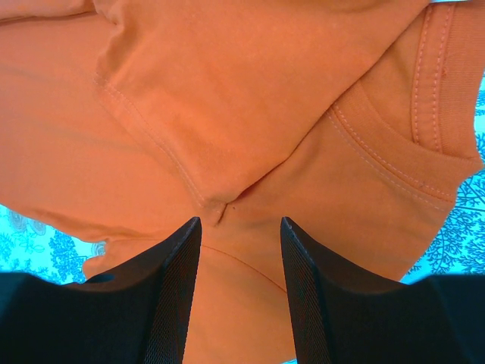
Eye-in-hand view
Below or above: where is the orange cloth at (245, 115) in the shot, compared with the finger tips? above
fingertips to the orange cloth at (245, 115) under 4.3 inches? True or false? true
